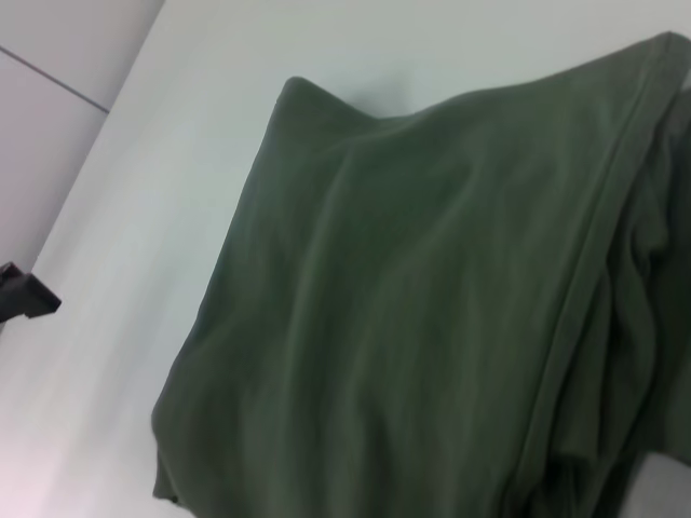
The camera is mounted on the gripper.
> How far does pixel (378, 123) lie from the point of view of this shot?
36.3 centimeters.
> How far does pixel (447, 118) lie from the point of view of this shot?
30.0 centimeters.
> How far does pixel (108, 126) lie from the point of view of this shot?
72.9 centimeters.
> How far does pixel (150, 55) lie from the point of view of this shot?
72.5 centimeters.
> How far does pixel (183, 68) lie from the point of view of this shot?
64.0 centimeters.
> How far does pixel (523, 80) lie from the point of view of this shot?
31.4 centimeters.
